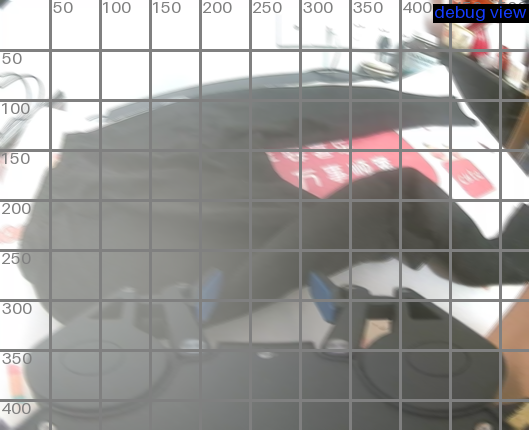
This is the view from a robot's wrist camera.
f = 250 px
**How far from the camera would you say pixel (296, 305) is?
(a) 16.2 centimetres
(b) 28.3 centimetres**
a

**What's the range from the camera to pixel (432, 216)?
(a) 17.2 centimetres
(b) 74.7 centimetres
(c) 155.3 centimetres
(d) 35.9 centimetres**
a

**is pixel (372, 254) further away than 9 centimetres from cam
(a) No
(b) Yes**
b

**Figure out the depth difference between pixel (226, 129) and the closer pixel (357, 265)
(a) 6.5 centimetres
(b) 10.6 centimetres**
b

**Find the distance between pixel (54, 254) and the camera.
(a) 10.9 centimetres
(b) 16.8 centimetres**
b

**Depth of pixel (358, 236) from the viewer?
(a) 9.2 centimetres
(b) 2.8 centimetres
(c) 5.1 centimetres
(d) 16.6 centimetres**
d

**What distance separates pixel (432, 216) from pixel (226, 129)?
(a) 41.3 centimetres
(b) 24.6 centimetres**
b

